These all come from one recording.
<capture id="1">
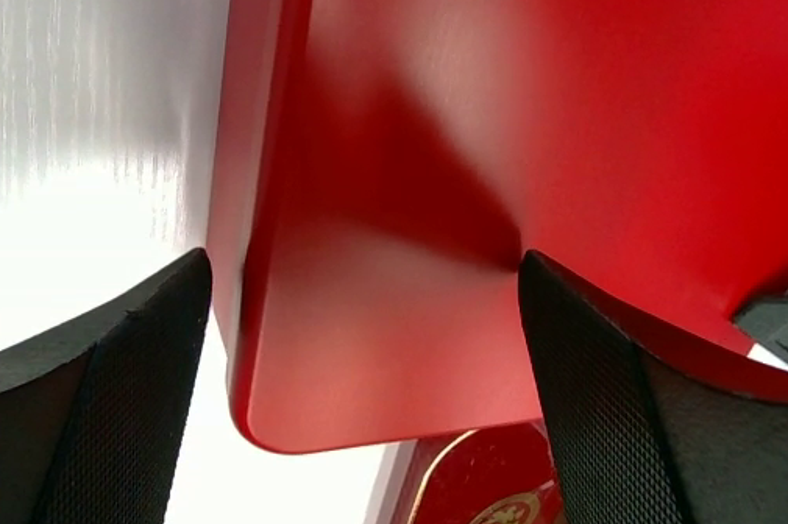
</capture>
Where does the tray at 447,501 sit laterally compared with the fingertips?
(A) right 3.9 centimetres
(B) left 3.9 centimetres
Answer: A
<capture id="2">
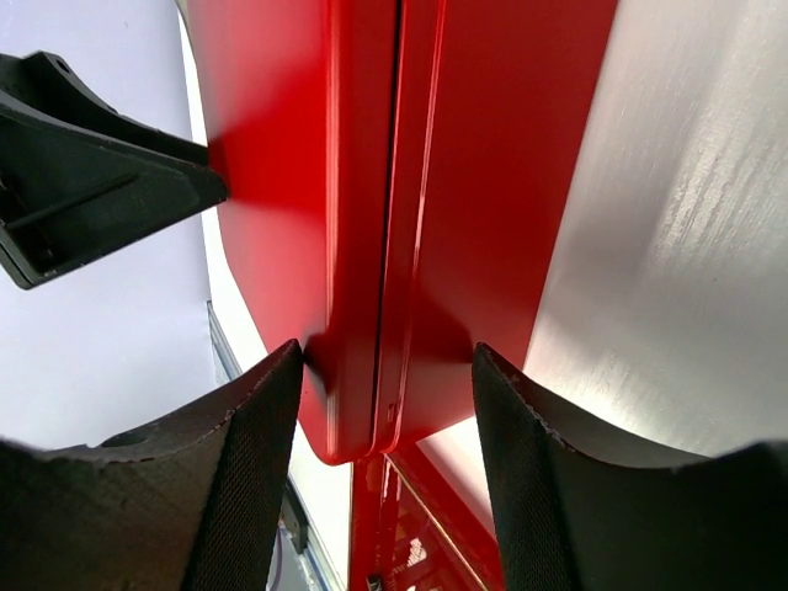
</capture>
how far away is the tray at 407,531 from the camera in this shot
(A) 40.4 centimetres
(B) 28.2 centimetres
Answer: B
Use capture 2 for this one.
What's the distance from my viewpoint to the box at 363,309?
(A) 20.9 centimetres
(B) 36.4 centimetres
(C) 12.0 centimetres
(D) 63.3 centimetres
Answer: C
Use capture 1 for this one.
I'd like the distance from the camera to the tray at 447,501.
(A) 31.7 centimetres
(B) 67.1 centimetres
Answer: A
